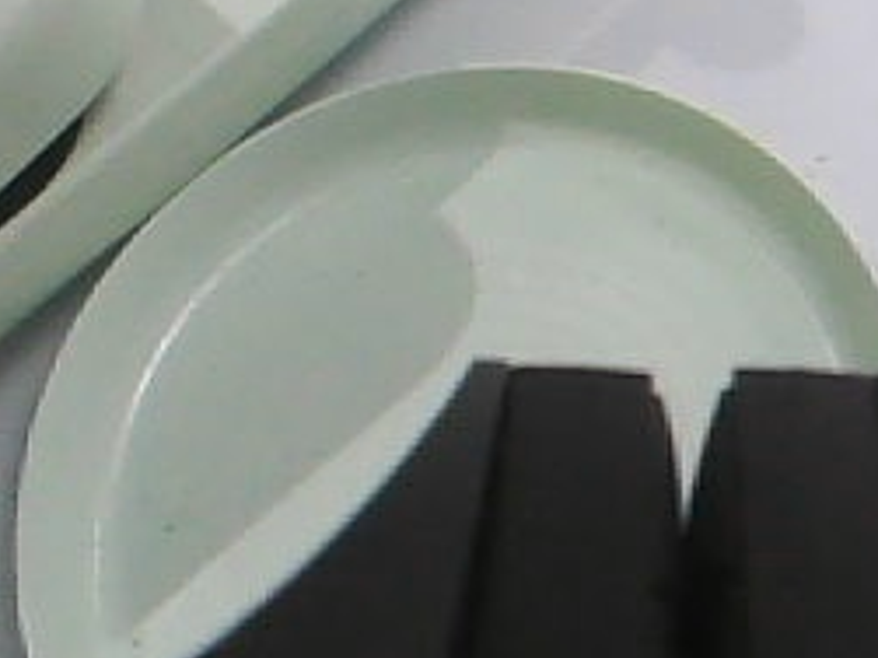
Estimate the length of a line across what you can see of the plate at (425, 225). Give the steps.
Real size ~ 17.2 cm
Edges: (21, 491), (786, 170)
Size in the image = sqrt((786 - 21)**2 + (491 - 170)**2) = 830 px
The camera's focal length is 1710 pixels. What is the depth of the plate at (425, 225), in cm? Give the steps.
Depth = focal length * real size / size in the image = 1710 * 17.2 / 830 = 35.4 cm
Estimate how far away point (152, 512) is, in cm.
36.0
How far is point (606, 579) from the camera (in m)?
0.09
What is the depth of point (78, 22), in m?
0.32
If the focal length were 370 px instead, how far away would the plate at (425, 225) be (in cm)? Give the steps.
Depth = focal length * real size / size in the image = 370 * 17.2 / 830 = 7.7 cm
